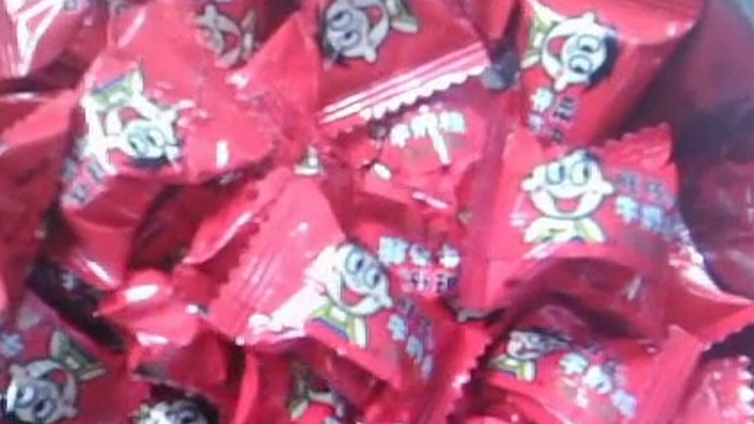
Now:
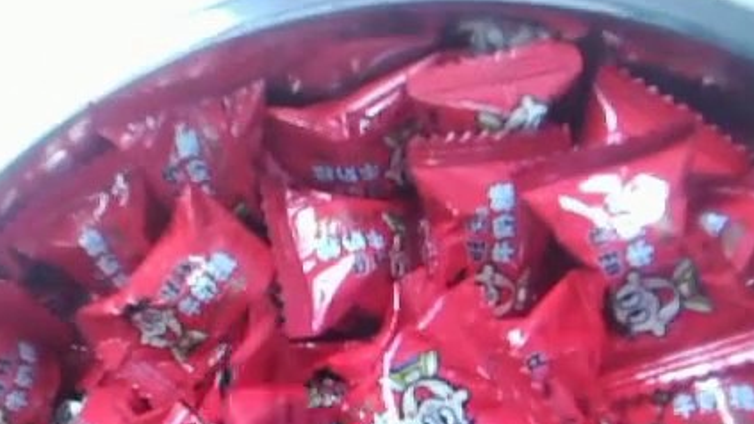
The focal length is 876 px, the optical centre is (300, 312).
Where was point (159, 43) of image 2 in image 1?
out of view
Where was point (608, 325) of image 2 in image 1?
[322, 52]
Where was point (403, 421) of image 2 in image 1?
[107, 139]
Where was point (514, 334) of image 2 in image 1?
[236, 75]
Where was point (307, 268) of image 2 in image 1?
[12, 7]
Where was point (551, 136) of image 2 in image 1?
out of view
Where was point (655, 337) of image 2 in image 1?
[367, 63]
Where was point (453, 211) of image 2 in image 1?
out of view
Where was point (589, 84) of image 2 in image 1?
out of view
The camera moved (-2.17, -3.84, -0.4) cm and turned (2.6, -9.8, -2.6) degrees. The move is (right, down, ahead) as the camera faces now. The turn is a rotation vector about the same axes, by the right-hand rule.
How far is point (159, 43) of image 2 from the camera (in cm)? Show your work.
Same point in image 1: out of view, so can't triangulate
Estimated depth ≈ 15.9 cm
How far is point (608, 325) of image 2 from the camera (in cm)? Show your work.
Same point in image 1: (322, 52)
Lens distortion: small
Without the rotation = (322, 52) rotated by (-2.6, 9.8, 2.6) degrees = (484, 95)
Shift in y = 95 - 325 = -230 px
Pixels from centre = 95 - 312 = -217 px
Depth = (focal length * move down - pixels from centre * move ahead) / shift = (876 * (-3.84) - (-217) * (-0.4)) / (-230) = (-3363.84 - 86.8) / (-230) = -3450.64 / (-230) = 15.0 cm
